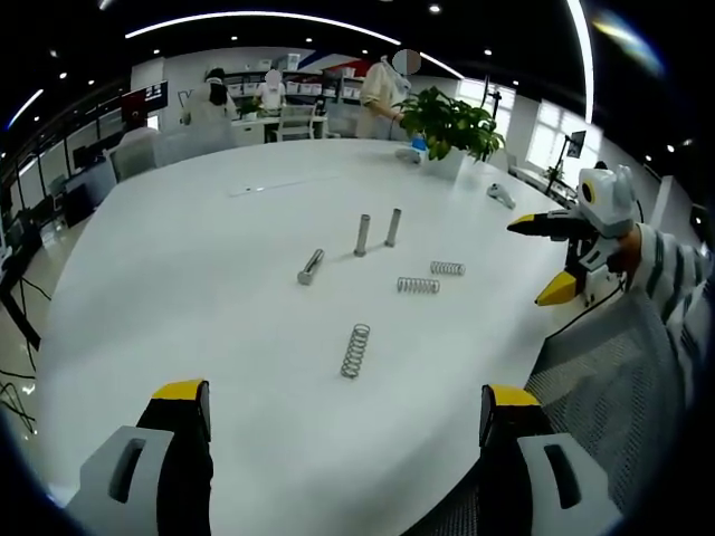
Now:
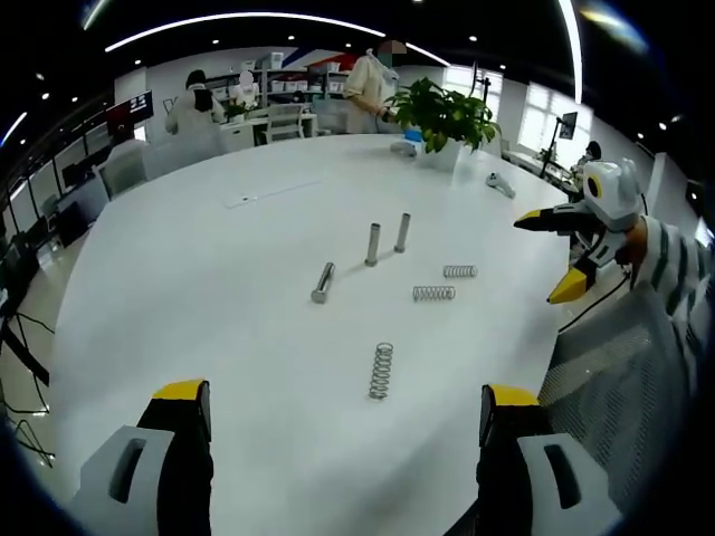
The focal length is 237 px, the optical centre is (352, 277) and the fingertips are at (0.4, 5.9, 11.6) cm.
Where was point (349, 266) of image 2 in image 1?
[337, 254]
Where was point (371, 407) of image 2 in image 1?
[346, 389]
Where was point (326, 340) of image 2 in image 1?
[307, 318]
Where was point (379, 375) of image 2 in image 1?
[353, 355]
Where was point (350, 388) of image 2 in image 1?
[323, 364]
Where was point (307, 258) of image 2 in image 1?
[300, 247]
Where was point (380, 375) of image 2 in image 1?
[354, 355]
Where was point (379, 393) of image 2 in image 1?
[351, 372]
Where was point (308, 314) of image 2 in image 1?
[293, 294]
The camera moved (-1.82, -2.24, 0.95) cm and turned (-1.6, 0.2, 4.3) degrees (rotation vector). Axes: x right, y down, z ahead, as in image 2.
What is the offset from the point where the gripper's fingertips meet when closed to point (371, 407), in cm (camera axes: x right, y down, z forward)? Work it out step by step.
Same point in image 1: (346, 389)
Lens distortion: too large to triangulate
Depth ≈ 17.7 cm
Right of the camera ≈ 1.6 cm
Down from the camera ≈ 10.8 cm
Offset = (right, down, depth) - fingertips = (1.6, 10.8, 17.7) - (0.4, 5.9, 11.6) = (1.2, 4.9, 6.1) cm
Between the fingers? no
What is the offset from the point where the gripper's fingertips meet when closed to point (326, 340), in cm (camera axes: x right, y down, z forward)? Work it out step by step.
Same point in image 1: (307, 318)
Lens distortion: small
Corrected for the turn = (307, 318) rotated by (1.6, -0.2, -4.3) degrees = (309, 315)
Shift in y = 315 - 340 = -25 px
Pixels from centre = 315 - 277 = 38 px
Depth = (focal length · move down - pixels from centre · move ahead) / shift = (237 · (-2.24) - 38 · 0.95) / (-25) = (-530.88 - 36.1) / (-25) = -566.98 / (-25) = 22.7 cm
Right of the camera = (x - centre x) · depth / focal length = (326 - 352) · 22.7 / 237 = -2.5 cm
Down from the camera = (y - centre y) · depth / focal length = (340 - 277) · 22.7 / 237 = 6.0 cm
Offset = (right, down, depth) - fingertips = (-2.5, 6.0, 22.7) - (0.4, 5.9, 11.6) = (-2.9, 0.1, 11.1) cm
Between the fingers? no
